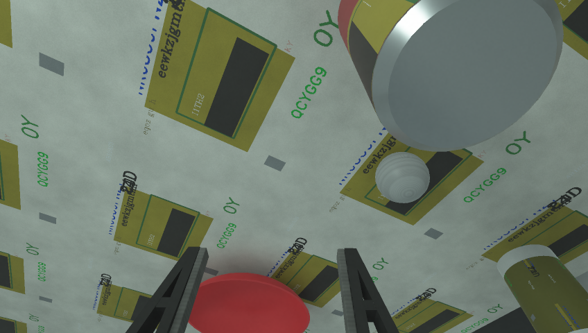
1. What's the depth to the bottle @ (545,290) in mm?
279 mm
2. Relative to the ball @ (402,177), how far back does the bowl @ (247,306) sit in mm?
179 mm
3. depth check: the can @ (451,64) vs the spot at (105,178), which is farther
the spot at (105,178)
